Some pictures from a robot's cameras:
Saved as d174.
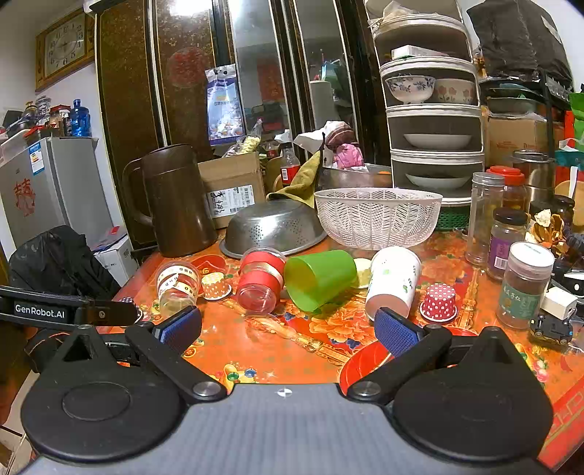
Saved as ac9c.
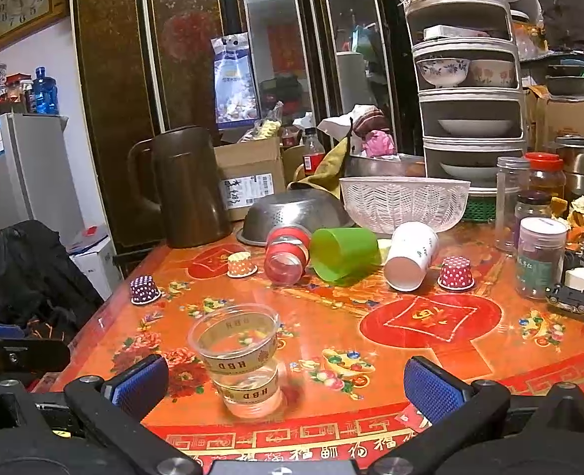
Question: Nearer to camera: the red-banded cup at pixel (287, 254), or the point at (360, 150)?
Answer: the red-banded cup at pixel (287, 254)

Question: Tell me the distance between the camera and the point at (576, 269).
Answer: about 14.9 in

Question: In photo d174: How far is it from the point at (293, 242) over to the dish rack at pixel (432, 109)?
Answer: about 15.5 in

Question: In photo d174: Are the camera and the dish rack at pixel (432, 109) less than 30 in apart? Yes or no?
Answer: yes

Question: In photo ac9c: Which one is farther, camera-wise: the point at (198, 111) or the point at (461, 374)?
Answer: the point at (198, 111)

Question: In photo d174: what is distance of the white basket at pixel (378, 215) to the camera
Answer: about 15.4 in

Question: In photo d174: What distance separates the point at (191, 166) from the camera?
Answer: about 23.3 in

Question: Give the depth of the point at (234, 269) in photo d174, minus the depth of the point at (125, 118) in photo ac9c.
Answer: -30.6 in

